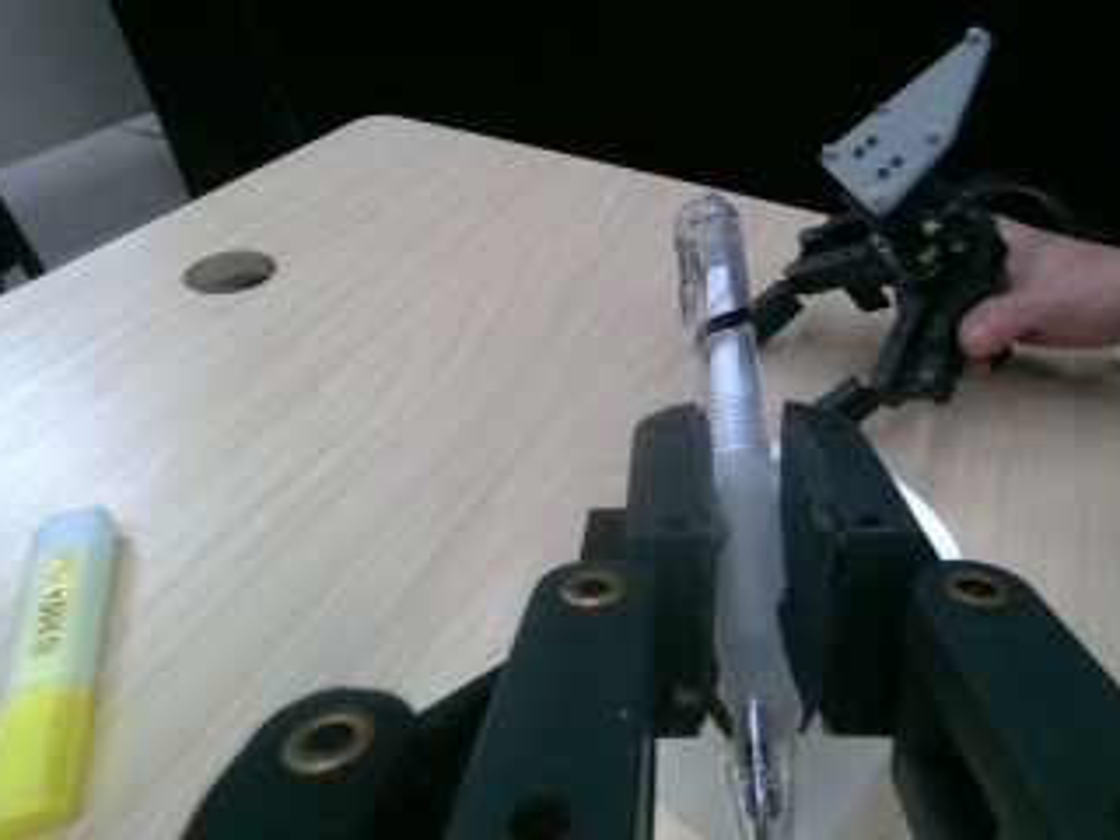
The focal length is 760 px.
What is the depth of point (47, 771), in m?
0.221
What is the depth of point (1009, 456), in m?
0.379
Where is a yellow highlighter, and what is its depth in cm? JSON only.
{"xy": [26, 789], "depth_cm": 21.7}
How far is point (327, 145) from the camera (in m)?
0.578
